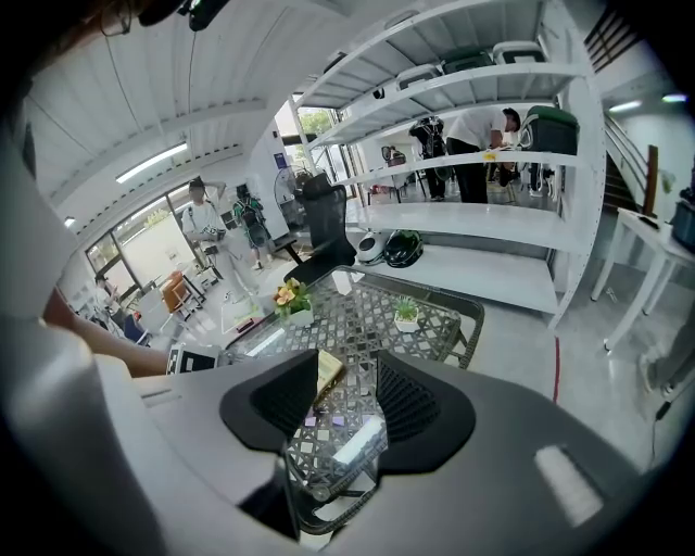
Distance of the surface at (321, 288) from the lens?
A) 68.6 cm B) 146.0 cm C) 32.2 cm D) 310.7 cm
A
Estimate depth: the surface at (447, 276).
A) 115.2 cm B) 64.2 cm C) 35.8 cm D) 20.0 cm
A
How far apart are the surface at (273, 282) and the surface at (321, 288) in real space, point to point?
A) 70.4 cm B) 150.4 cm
B
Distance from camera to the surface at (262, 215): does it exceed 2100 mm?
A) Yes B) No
A
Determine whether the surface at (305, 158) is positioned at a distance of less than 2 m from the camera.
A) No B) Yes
A
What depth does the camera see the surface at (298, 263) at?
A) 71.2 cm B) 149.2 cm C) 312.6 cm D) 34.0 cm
B
